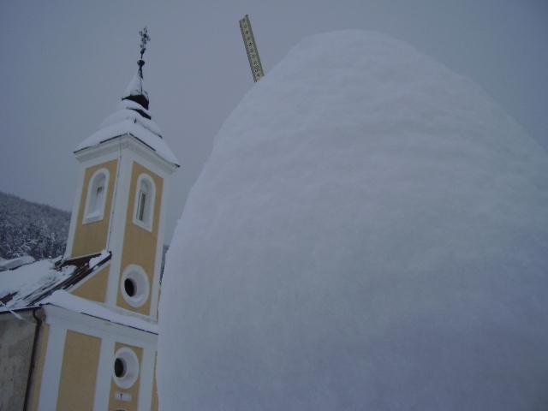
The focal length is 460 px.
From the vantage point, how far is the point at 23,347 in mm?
10289

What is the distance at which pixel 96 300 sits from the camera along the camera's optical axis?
12273 mm

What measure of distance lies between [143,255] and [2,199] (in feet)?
50.5

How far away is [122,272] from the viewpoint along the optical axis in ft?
44.1

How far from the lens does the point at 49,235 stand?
894 inches

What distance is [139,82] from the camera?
60.2 feet

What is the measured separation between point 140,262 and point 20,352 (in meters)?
4.53

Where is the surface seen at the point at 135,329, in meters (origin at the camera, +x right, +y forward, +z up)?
(-3.71, 12.34, -3.32)

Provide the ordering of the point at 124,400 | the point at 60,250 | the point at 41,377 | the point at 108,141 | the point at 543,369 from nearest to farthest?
the point at 543,369
the point at 41,377
the point at 124,400
the point at 108,141
the point at 60,250

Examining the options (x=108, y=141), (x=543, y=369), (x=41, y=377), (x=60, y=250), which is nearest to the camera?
(x=543, y=369)

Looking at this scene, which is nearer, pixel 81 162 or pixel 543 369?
pixel 543 369

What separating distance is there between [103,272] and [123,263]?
0.94 meters

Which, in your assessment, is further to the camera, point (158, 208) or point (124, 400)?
point (158, 208)

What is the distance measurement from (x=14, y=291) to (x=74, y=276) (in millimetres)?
1563

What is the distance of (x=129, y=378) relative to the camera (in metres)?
12.3

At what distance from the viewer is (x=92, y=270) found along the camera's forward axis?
12328 millimetres

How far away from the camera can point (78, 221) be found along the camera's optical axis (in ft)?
49.2

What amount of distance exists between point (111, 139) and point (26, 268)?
4755 millimetres

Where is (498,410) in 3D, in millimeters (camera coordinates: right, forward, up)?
(588, 1202, -536)

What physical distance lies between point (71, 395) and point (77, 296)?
234 centimetres

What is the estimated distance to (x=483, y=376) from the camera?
4.01 feet

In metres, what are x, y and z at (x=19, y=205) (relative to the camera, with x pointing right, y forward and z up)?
(-14.10, 25.45, -0.02)
